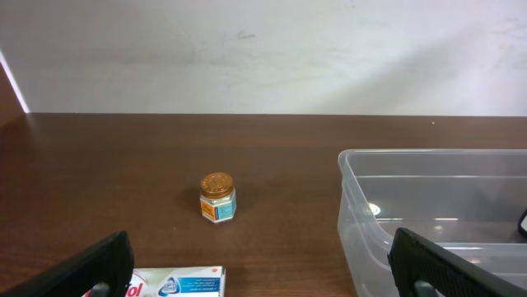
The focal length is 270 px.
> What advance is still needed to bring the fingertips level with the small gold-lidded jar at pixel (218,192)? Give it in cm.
The approach depth from the fingertips to the small gold-lidded jar at pixel (218,192) is about 19.2 centimetres.
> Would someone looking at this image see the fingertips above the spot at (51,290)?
Yes.
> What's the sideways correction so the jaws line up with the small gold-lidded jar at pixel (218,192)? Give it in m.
To line the gripper up with the small gold-lidded jar at pixel (218,192), it needs to move 0.055 metres left.
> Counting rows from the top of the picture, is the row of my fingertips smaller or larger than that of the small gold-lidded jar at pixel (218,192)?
The row number is larger for the fingertips.
